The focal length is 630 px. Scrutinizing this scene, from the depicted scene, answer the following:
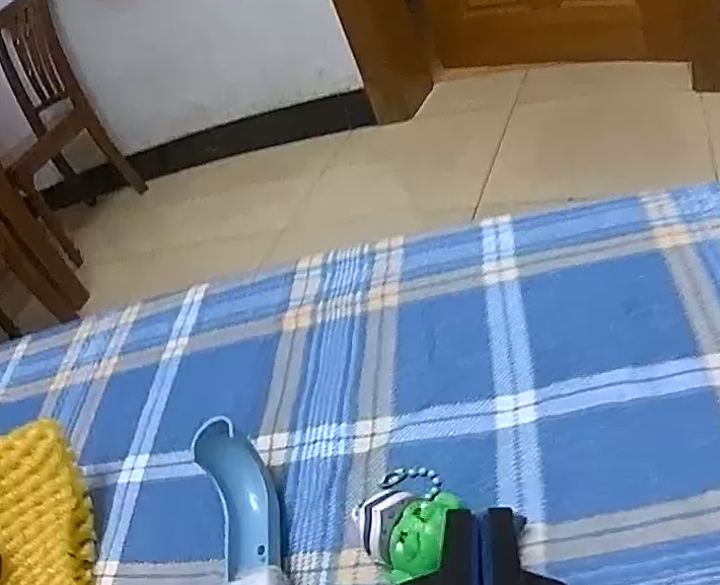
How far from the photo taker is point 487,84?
1.752 m

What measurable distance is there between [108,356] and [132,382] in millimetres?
38

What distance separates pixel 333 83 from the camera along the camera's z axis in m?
1.757

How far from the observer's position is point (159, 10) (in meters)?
1.732

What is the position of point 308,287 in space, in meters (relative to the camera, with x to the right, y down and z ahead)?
(-0.023, -0.002, 0.274)

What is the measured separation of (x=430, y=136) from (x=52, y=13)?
141.1 cm

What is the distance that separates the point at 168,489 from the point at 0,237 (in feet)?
4.533

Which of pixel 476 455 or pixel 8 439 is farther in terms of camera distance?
pixel 8 439

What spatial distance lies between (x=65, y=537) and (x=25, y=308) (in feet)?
6.489

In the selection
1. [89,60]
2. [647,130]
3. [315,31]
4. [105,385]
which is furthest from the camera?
[89,60]

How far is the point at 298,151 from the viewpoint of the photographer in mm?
1865

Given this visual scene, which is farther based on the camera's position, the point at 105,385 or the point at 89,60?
the point at 89,60

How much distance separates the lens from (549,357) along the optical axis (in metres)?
0.192

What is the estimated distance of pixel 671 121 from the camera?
128.2 centimetres

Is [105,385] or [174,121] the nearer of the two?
[105,385]

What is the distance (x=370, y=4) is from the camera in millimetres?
1579

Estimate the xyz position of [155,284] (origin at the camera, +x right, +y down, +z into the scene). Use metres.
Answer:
(-0.550, -0.032, 1.614)

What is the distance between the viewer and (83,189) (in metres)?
2.366

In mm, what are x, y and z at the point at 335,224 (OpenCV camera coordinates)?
(-60, -159, 1459)

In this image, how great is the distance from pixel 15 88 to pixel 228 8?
38.00 inches

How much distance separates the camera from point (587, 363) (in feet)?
0.603

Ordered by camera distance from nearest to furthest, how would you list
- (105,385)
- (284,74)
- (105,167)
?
(105,385)
(284,74)
(105,167)

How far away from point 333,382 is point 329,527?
0.059 metres
